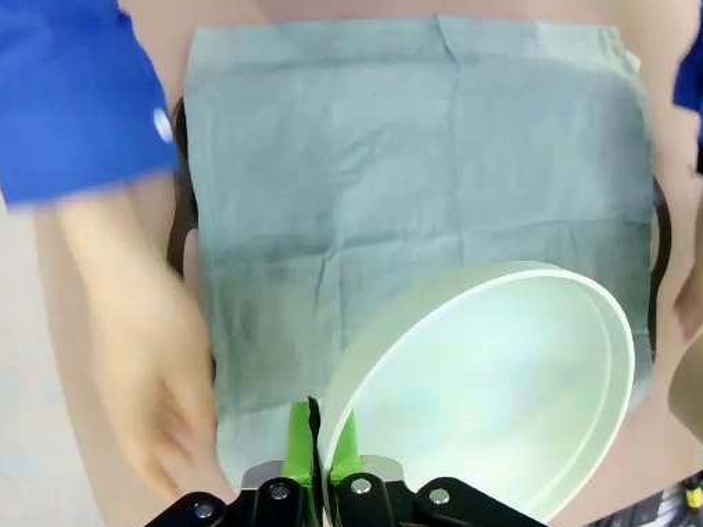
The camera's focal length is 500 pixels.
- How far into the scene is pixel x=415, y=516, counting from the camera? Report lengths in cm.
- 9.8 cm.
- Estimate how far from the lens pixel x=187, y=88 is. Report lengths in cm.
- 33.3 cm.
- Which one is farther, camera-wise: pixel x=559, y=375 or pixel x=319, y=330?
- Pixel x=319, y=330.
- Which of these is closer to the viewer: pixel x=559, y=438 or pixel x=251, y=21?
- Pixel x=559, y=438.
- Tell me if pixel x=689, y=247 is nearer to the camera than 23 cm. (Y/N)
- N.
